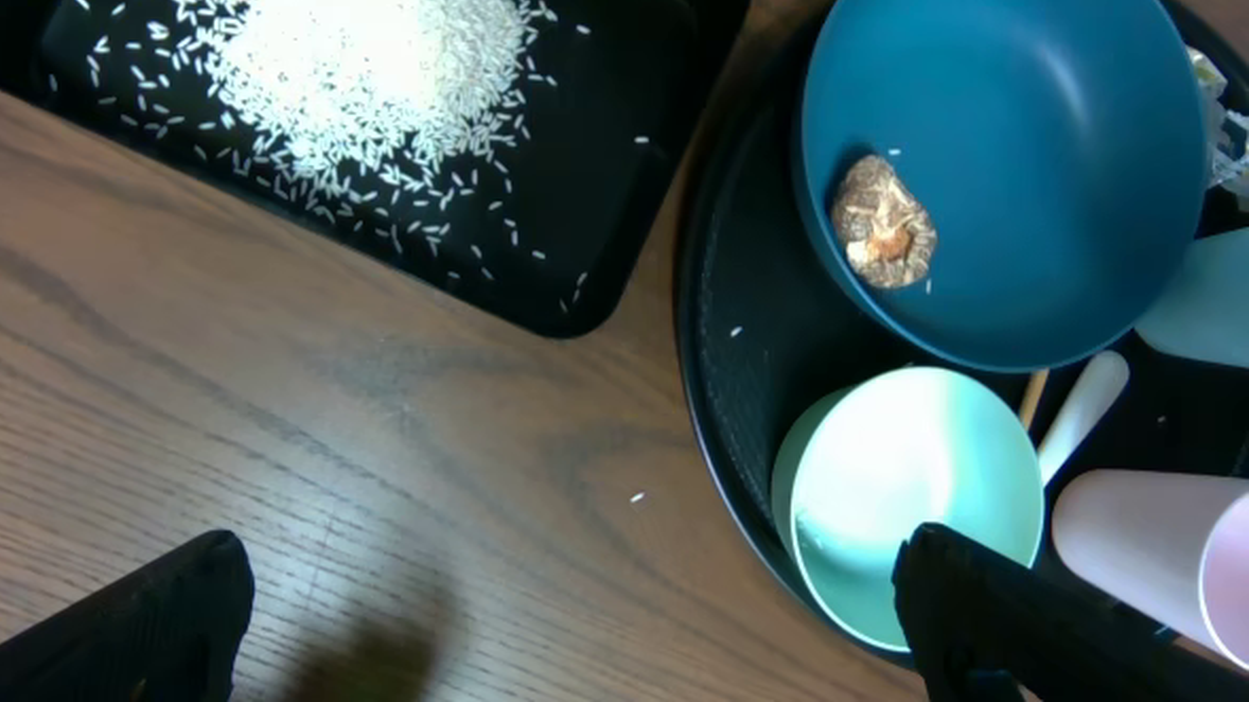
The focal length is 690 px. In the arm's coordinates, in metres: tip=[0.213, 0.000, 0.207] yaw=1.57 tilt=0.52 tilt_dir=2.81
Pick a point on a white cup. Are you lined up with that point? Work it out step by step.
White cup: at (1165, 554)
Where the gripper would land: (485, 409)
Error right in the picture ~ 0.278 m
Error up in the picture ~ -0.055 m
Picture right, in the arm's axes = (cos(yaw), sin(yaw)) = (cos(1.57), sin(1.57)) = (0.001, 1.000)
Picture up, in the arm's axes = (-sin(yaw), cos(yaw)) = (-1.000, 0.001)
Move = error right * picture right + error up * picture up = 0.278 * (0.001, 1.000) + (-0.055) * (-1.000, 0.001) = (0.055, 0.278) m
Goal = tip + move = (0.213, 0.000) + (0.055, 0.278) = (0.268, 0.278) m
Length of the move = sqrt(0.055**2 + 0.278**2) = 0.283 m
Lined up (within 0.02 m)? 0.283 >= 0.02, so no
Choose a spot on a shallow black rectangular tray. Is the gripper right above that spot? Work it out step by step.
Shallow black rectangular tray: at (613, 276)
Where the gripper would land: (485, 409)
Error right in the picture ~ 0.055 m
Error up in the picture ~ 0.060 m
Picture right, in the arm's axes = (cos(yaw), sin(yaw)) = (cos(1.57), sin(1.57)) = (0.001, 1.000)
Picture up, in the arm's axes = (-sin(yaw), cos(yaw)) = (-1.000, 0.001)
Move = error right * picture right + error up * picture up = 0.055 * (0.001, 1.000) + 0.060 * (-1.000, 0.001) = (-0.060, 0.055) m
Goal = tip + move = (0.213, 0.000) + (-0.060, 0.055) = (0.153, 0.055) m
Length of the move = sqrt((-0.060)**2 + 0.055**2) = 0.081 m
Lined up (within 0.02 m)? 0.081 >= 0.02, so no
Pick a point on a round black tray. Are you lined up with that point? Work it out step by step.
Round black tray: at (709, 363)
Where the gripper would land: (485, 409)
Error right in the picture ~ 0.102 m
Error up in the picture ~ 0.022 m
Picture right, in the arm's axes = (cos(yaw), sin(yaw)) = (cos(1.57), sin(1.57)) = (0.001, 1.000)
Picture up, in the arm's axes = (-sin(yaw), cos(yaw)) = (-1.000, 0.001)
Move = error right * picture right + error up * picture up = 0.102 * (0.001, 1.000) + 0.022 * (-1.000, 0.001) = (-0.022, 0.102) m
Goal = tip + move = (0.213, 0.000) + (-0.022, 0.102) = (0.191, 0.102) m
Length of the move = sqrt((-0.022)**2 + 0.102**2) = 0.104 m
Lined up (within 0.02 m)? 0.104 >= 0.02, so no
